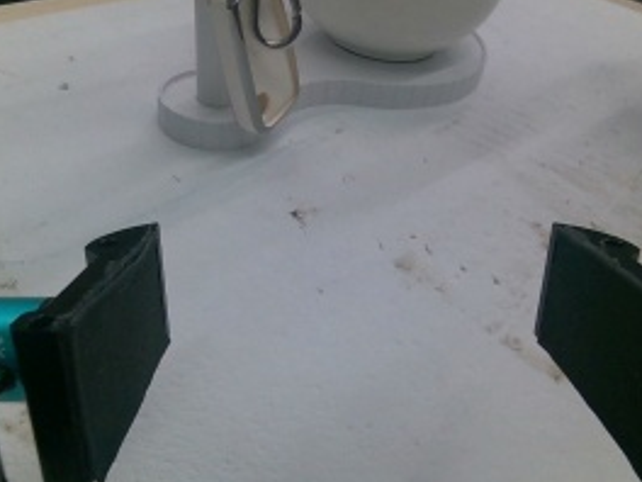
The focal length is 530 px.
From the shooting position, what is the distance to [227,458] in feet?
0.497

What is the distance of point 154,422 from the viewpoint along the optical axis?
0.513 feet

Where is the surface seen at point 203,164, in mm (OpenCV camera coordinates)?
(-57, -37, 252)

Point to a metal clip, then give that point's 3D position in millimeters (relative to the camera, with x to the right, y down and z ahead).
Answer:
(271,8), at (-21, -98, 222)

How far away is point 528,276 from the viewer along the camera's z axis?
0.745 ft

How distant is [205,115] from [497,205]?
0.150 m

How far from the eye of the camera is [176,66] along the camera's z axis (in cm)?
31.9

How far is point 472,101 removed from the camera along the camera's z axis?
1.119 feet

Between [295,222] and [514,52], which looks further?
[514,52]

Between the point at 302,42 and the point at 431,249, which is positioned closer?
the point at 431,249

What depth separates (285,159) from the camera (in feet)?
0.867

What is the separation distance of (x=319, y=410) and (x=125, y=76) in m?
0.230

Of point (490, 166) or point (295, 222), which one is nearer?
point (295, 222)

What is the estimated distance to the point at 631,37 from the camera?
1.582ft

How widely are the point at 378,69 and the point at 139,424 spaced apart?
0.802ft

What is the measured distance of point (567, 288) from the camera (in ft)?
0.324

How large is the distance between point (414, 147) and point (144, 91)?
15.3 cm

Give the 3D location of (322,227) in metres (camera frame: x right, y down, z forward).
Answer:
(0.000, -0.006, 0.231)
